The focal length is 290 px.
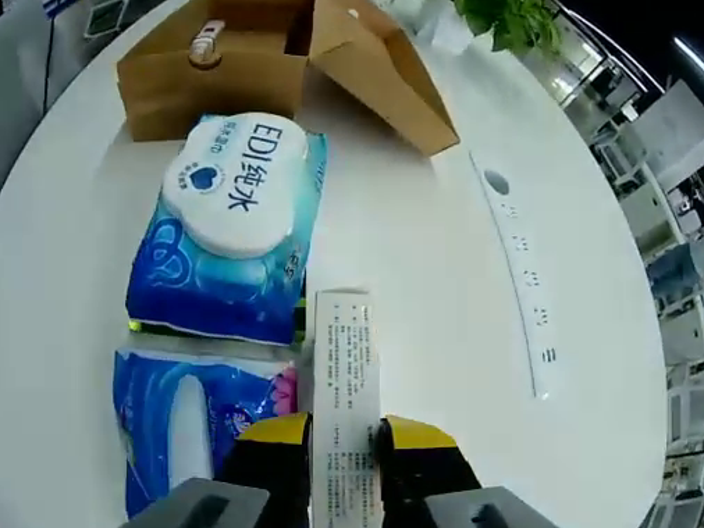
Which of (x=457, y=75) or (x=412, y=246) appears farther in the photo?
(x=457, y=75)

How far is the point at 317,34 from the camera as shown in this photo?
200 mm

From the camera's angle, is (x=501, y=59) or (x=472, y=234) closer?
(x=472, y=234)

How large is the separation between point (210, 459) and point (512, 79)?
937 millimetres

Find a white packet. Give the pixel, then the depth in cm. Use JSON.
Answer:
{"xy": [347, 416], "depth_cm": 10.3}

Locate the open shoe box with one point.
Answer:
(285, 49)

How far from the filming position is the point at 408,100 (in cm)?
20.6

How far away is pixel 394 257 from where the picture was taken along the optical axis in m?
0.229

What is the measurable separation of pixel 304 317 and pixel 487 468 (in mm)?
193

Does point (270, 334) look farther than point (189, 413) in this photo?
Yes

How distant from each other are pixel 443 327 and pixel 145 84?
0.998ft

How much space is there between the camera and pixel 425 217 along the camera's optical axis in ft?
0.846

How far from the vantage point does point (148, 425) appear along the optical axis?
0.085 meters

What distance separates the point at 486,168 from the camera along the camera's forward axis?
33.0 centimetres

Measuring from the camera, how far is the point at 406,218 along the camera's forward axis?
0.250m

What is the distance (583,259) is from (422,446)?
1.383 ft

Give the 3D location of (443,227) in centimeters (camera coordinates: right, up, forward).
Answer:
(8.4, 3.4, 26.0)

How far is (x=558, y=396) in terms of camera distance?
22.6 centimetres

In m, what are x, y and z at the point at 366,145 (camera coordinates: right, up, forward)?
(0.015, 0.119, 0.276)
